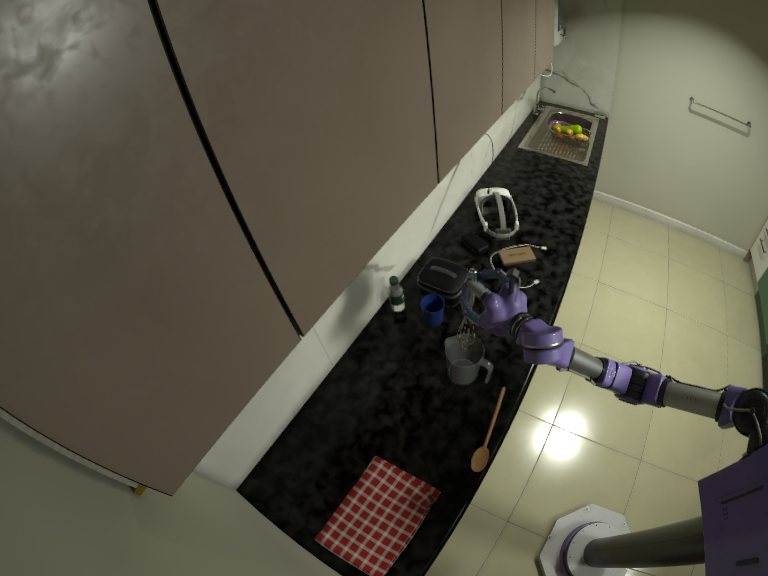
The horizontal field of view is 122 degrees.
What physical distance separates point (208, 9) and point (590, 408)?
2290 millimetres

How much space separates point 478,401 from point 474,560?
1.017 m

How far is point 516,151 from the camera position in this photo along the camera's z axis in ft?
6.842

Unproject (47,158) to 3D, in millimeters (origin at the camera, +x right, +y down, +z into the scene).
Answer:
(-287, -110, 198)

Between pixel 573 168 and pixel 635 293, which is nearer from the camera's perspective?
pixel 573 168

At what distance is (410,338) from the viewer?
129.7 cm

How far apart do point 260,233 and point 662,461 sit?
2293mm

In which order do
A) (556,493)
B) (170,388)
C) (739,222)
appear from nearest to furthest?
(170,388)
(556,493)
(739,222)

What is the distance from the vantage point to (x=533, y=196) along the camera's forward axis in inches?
69.11

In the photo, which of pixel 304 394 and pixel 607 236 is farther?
pixel 607 236

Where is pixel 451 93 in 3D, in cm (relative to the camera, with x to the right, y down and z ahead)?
(16.0, -46.1, 76.2)

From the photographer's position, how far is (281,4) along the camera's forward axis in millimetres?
328

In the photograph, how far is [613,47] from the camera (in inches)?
76.53

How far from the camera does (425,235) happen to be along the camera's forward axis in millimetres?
1546

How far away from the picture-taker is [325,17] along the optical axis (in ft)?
1.278

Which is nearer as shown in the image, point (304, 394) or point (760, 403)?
point (760, 403)

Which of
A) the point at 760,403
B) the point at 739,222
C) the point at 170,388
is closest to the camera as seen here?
the point at 170,388

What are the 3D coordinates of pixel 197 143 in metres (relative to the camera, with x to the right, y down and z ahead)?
(-0.199, -0.154, 0.328)

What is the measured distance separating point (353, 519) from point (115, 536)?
78.4cm

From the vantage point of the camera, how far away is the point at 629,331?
2063 mm

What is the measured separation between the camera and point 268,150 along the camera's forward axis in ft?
1.360

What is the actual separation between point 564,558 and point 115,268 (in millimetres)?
1950

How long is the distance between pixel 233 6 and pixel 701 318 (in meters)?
3.131
